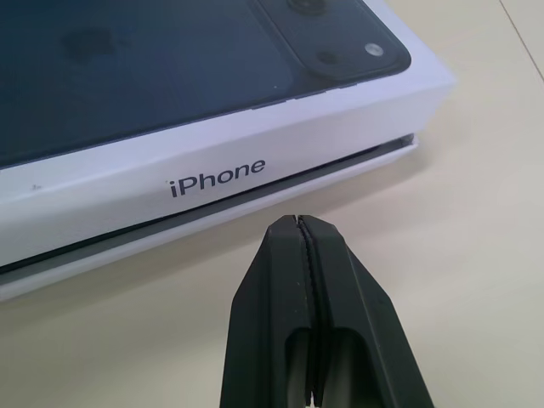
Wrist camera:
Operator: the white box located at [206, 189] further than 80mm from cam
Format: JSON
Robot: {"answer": true}
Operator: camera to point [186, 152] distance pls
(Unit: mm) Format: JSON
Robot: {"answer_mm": 96}
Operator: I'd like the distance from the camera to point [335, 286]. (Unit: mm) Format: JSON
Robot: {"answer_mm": 64}
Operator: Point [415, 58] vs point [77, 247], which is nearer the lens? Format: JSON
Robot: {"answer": "point [77, 247]"}
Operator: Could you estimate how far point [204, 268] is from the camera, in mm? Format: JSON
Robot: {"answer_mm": 117}
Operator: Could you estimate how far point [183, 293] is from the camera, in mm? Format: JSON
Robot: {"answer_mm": 113}
